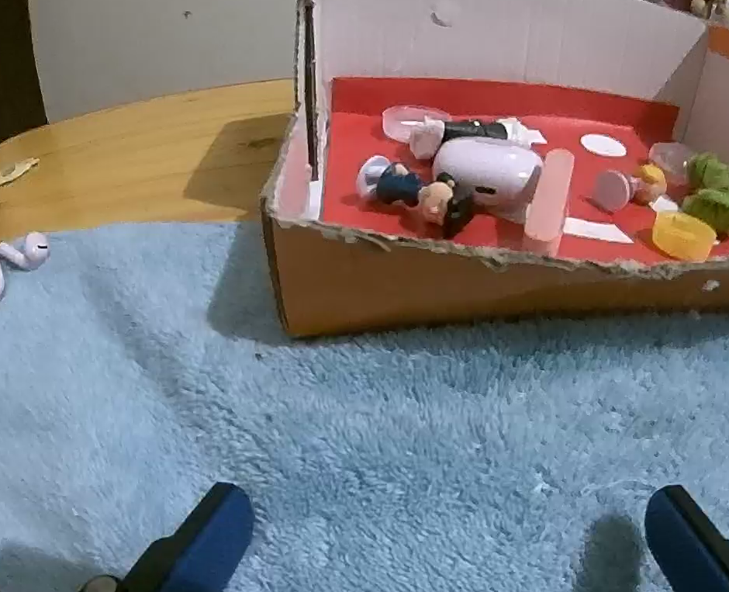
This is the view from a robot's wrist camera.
For the pink tube near <547, 198> versus the cardboard box near <525, 288>, the deeper object is the pink tube.
The depth of the yellow cap near <684, 233> is 7 inches.
The pink tube near <547, 198> lies at a distance from the cardboard box near <525, 288> of about 2 inches.
Of the round wooden table near <98, 156> and the blue fluffy towel near <409, 435>, the one farther from the camera is the round wooden table.
The depth of the white earbud case near <487, 174> is 8 inches.
The surface at <257, 147> sits 12 inches from the camera.
The estimated depth of the surface at <140, 14> from the camera is 42 inches.
The distance from the camera to the surface at <156, 413> comes out to 5 inches.
